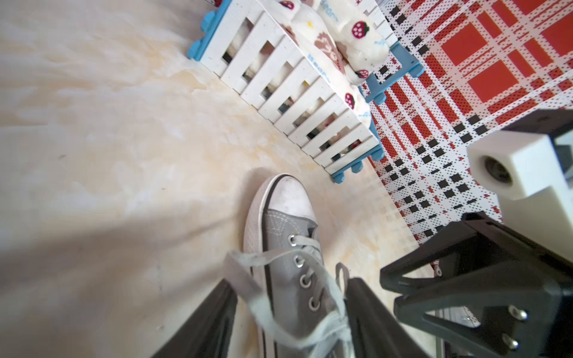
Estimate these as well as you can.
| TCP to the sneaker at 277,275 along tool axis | 40 mm. |
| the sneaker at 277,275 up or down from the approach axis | Down. |
